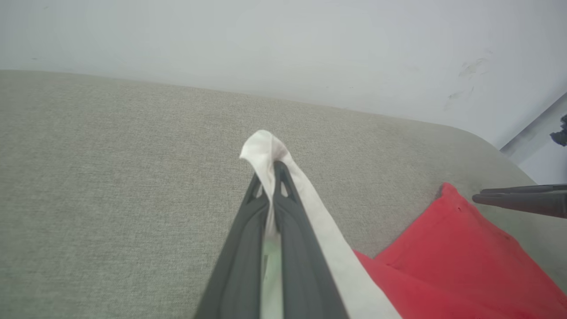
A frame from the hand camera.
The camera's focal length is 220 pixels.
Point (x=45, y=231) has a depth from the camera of 15 cm.
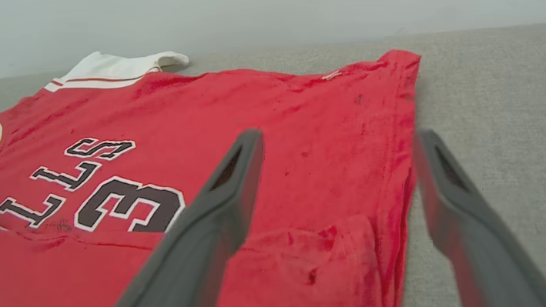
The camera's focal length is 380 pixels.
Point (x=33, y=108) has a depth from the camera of 44 cm.
